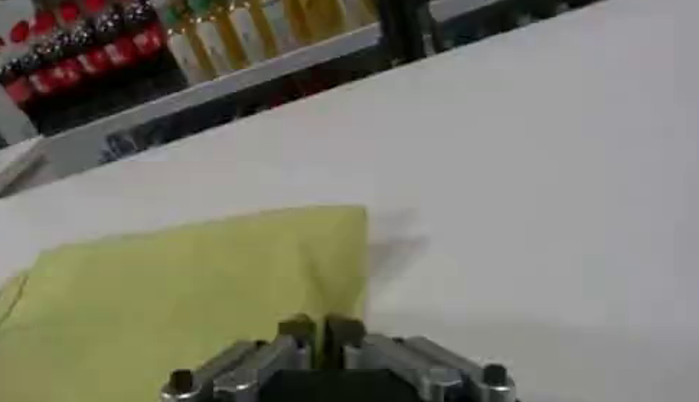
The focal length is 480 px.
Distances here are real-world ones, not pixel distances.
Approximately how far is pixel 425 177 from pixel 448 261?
0.09 metres

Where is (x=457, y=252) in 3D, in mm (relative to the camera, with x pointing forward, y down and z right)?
(252, 27, 56)

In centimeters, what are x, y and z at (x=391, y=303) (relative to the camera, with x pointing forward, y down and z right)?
(23.5, 5.0, 2.0)

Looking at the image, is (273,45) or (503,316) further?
(273,45)

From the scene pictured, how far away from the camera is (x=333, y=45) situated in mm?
963

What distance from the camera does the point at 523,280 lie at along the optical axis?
0.22 meters

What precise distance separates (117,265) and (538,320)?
27.1 cm

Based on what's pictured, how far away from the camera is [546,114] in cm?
34.1

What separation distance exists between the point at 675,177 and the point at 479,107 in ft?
0.51

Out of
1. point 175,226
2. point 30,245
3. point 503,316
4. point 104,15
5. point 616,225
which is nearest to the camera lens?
point 503,316

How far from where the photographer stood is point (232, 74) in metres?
1.00

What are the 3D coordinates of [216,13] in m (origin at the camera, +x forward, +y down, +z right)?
(0.982, -0.384, -0.274)

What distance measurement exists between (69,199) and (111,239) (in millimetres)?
200

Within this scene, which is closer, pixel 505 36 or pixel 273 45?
pixel 505 36

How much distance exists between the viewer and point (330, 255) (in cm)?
26.9

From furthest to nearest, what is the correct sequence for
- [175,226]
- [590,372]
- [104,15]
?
[104,15] > [175,226] > [590,372]

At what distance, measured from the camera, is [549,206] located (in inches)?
10.27

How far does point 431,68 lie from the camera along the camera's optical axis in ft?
1.57

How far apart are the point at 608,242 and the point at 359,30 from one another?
808 mm

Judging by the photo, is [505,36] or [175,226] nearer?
[175,226]

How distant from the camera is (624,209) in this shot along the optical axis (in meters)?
0.24

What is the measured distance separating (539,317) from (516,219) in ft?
0.23

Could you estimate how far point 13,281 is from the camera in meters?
0.36
